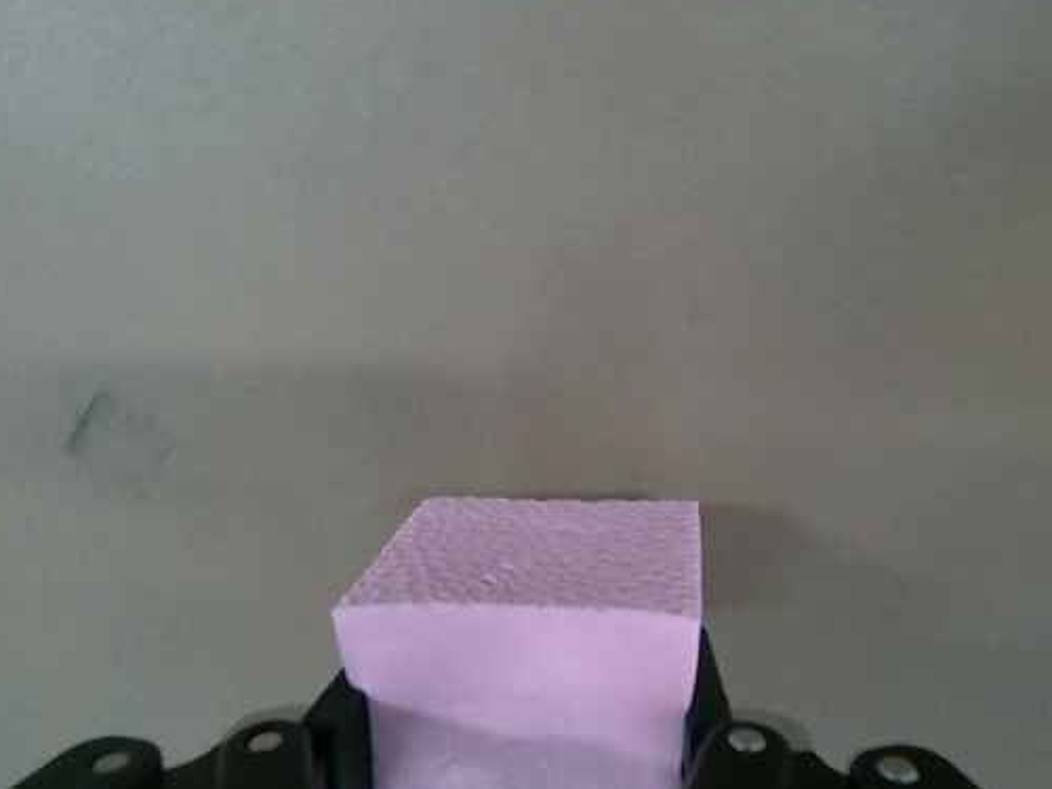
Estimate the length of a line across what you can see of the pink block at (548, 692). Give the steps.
Actual size: about 5.2 cm
Edge pixels: (369, 692), (691, 692)
Size in the image = 691 - 369 = 322 px
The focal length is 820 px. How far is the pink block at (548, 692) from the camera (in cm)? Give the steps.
Distance from the camera = focal length * actual size / size in the image = 820 * 5.2 / 322 = 13.2 cm
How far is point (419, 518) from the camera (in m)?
0.17
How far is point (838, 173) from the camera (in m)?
0.19
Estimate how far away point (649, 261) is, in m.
0.19
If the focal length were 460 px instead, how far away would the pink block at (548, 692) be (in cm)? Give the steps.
Distance from the camera = focal length * actual size / size in the image = 460 * 5.2 / 322 = 7.4 cm
